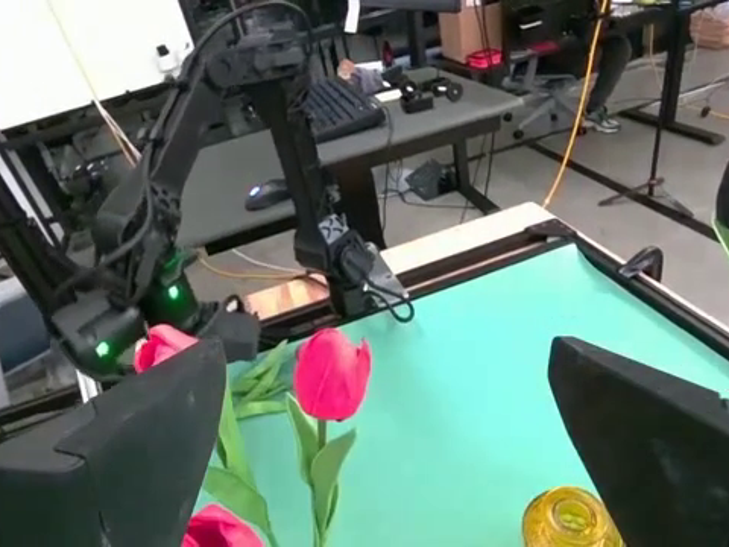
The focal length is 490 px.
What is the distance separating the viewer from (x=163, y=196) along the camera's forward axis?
17.62 inches

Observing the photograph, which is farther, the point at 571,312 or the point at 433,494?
the point at 571,312

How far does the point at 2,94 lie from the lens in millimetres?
2627

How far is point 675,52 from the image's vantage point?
285.7 centimetres

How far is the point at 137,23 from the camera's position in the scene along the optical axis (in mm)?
2636

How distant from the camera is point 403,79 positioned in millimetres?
1244

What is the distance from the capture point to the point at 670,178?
8.492 feet

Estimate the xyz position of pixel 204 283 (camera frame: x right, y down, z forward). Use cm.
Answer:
(-80.4, 5.0, 244.6)

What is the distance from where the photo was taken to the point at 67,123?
2903 millimetres

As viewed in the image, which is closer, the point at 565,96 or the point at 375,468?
the point at 375,468

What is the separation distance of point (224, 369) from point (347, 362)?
0.404 feet

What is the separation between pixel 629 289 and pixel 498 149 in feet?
9.133

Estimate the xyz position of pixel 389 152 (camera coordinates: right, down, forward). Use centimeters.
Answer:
(5.0, -24.4, 99.6)

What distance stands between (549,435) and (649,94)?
376.4 centimetres

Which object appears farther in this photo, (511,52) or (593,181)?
(593,181)

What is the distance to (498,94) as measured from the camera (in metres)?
1.086

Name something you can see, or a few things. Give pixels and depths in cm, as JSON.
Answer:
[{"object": "yellow vase", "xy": [570, 515], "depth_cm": 36.6}]

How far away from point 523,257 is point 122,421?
0.780 m
